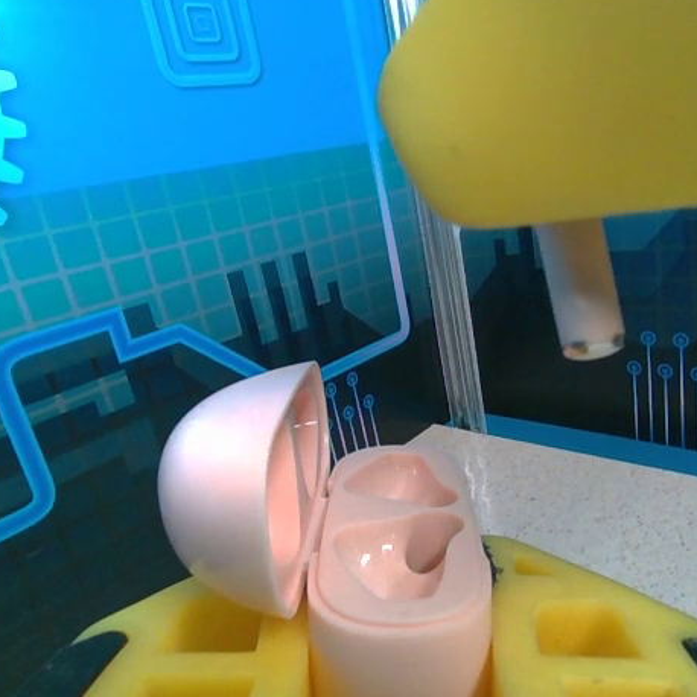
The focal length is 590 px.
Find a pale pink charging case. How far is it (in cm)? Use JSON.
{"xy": [379, 537], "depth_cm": 7.0}
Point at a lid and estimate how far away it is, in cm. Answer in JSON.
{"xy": [244, 474], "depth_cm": 5.7}
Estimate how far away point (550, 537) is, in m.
0.579
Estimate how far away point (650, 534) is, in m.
0.558
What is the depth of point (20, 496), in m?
0.489
